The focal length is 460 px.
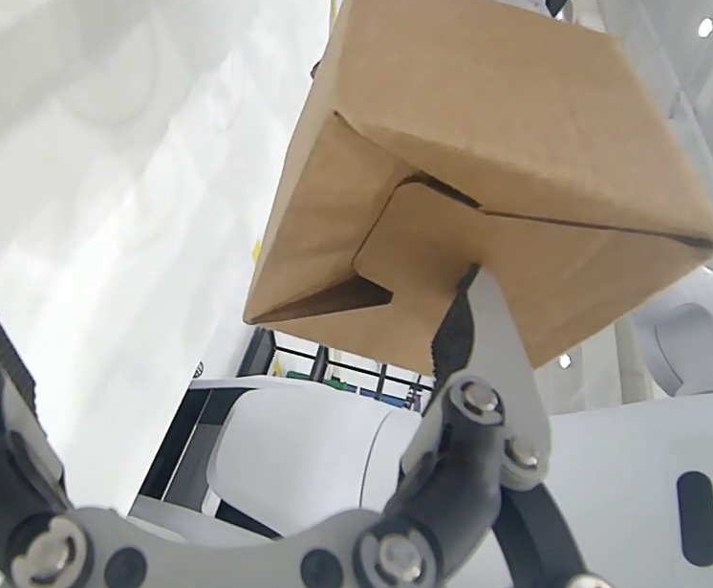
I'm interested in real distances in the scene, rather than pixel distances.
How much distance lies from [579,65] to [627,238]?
0.05m

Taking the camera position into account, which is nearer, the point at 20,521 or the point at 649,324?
the point at 20,521

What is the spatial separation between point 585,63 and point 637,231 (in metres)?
0.05

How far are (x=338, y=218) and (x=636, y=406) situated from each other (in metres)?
0.49

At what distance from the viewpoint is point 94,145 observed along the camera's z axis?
187 mm

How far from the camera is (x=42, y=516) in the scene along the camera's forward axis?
5.8 cm

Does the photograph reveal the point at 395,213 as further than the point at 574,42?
No

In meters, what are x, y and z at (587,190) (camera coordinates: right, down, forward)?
(0.042, -0.020, 0.096)

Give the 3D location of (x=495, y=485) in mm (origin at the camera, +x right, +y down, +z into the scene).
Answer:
(21, 29, 81)

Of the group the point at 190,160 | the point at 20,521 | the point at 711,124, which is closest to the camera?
the point at 20,521

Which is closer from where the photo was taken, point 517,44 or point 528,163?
point 528,163

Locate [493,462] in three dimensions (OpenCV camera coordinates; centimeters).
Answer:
(2.2, 2.7, 8.4)

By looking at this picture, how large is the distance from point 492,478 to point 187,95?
27.1 centimetres

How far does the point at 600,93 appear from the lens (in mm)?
116

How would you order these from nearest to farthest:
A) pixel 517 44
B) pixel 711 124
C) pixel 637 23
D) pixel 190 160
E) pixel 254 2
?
1. pixel 517 44
2. pixel 190 160
3. pixel 254 2
4. pixel 711 124
5. pixel 637 23

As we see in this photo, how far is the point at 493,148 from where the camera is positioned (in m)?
0.09

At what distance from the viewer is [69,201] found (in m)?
0.18

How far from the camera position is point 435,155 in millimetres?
90

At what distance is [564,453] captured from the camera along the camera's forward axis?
1.604ft

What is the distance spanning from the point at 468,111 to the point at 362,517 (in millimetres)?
76

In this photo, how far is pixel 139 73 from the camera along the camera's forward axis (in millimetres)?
209

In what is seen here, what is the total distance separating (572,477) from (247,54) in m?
0.46

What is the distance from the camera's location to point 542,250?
113mm
